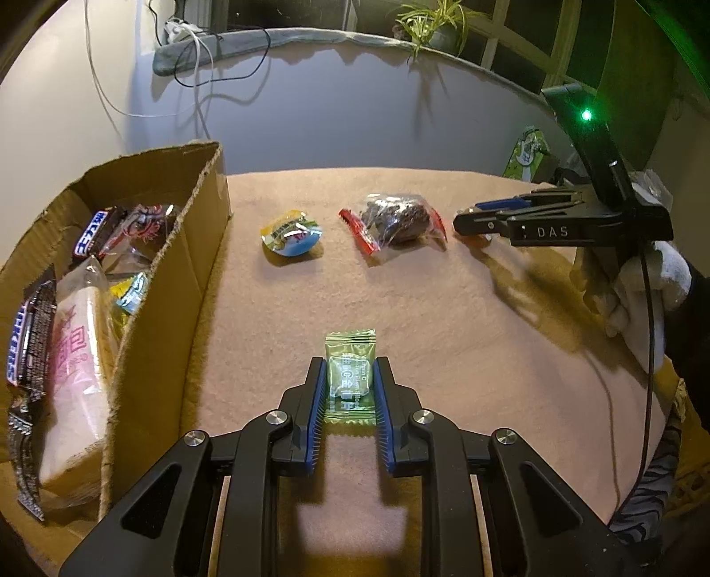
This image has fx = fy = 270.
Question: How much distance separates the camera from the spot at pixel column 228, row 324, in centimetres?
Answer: roughly 14.4 cm

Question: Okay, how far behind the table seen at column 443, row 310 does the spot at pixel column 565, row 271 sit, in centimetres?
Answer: roughly 5.4 cm

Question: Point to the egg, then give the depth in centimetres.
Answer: I don't see any egg in this image.

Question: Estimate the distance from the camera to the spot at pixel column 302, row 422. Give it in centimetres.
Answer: roughly 7.8 cm

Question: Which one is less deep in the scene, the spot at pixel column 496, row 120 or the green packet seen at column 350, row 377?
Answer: the green packet seen at column 350, row 377

